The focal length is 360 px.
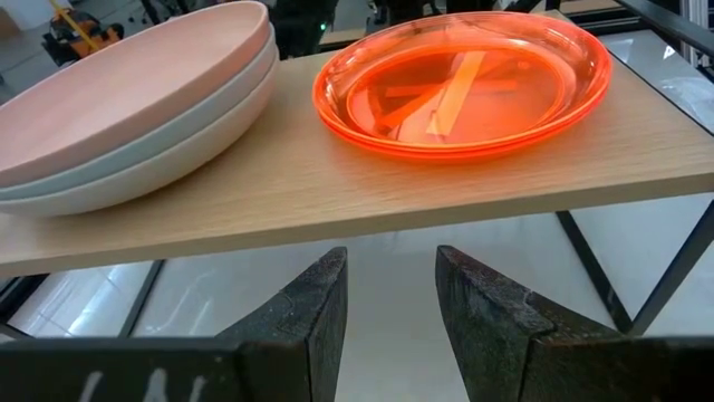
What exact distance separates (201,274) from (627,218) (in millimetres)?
387

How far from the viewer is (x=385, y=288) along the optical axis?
0.300 m

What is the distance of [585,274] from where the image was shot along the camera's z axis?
275 millimetres

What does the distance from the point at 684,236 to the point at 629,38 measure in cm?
35.7

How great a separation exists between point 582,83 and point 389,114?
0.321 ft

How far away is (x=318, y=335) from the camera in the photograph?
0.218ft

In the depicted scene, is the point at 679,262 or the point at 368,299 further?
the point at 368,299

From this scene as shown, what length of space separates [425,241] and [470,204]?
176 mm

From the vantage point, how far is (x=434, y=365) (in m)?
0.250

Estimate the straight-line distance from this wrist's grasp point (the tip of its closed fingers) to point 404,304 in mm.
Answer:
189

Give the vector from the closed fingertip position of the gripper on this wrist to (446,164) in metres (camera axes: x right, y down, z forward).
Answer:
(0.031, -0.038, 0.062)

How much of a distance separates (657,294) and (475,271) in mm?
181

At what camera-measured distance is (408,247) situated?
1.066ft

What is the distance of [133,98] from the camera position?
0.261m

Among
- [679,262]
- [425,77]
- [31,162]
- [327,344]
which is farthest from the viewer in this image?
[425,77]

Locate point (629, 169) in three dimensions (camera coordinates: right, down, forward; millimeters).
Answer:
(113, -15, 149)

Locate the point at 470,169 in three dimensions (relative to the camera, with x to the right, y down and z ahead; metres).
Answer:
(0.051, -0.016, 0.167)

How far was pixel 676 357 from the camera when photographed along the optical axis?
3.4cm

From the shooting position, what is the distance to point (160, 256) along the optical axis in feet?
0.572

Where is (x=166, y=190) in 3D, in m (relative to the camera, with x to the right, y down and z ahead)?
(-0.107, -0.008, 0.199)

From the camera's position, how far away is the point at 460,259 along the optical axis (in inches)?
3.63

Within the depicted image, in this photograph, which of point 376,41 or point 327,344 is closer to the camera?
point 327,344

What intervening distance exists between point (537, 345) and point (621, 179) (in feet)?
0.412

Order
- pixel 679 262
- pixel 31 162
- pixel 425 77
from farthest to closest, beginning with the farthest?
1. pixel 425 77
2. pixel 679 262
3. pixel 31 162

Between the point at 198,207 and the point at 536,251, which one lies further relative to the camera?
the point at 536,251

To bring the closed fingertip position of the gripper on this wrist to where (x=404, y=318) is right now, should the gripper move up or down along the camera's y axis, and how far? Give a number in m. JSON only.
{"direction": "down", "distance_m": 0.069}

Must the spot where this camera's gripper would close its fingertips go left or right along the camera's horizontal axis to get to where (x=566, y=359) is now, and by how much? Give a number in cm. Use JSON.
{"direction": "right", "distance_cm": 1.8}
